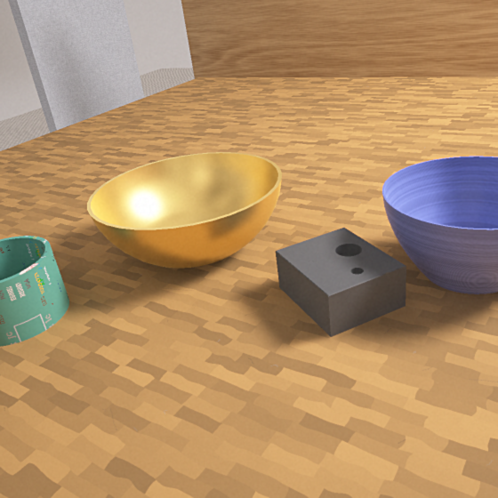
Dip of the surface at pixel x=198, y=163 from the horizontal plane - 77 deg
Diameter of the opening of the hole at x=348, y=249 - 0.018 m
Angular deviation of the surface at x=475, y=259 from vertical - 20 deg
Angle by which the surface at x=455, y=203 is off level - 64 deg
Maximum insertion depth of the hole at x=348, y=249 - 0.008 m
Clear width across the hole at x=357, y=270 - 0.008 m
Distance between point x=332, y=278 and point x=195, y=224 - 0.104 m
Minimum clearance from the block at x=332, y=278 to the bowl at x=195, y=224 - 0.032 m
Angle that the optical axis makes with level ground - 28 deg
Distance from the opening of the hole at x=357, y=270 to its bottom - 0.004 m
